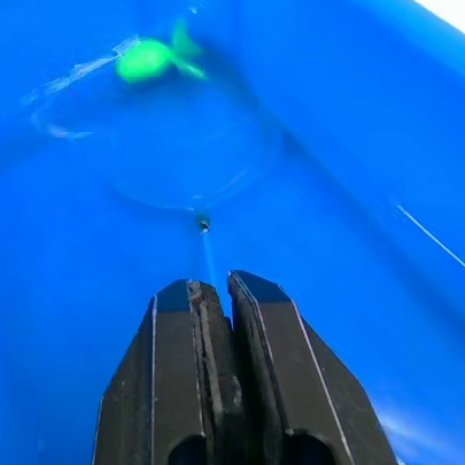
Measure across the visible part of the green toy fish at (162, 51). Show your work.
Real size ≈ 3.3 cm
Endpoints: (122, 54), (200, 49)
Apparent size = sqrt((200 - 122)^2 + (54 - 49)^2) = 78 px
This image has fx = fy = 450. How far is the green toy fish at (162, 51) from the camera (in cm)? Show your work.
Distance from the camera = focal length * real size / apparent size = 450 * 3.3 / 78 = 19.0 cm
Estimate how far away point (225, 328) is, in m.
0.076
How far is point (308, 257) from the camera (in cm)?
14.9
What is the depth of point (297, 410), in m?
0.058
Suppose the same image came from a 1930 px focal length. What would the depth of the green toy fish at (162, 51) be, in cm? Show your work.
Distance from the camera = focal length * real size / apparent size = 1930 * 3.3 / 78 = 81.7 cm
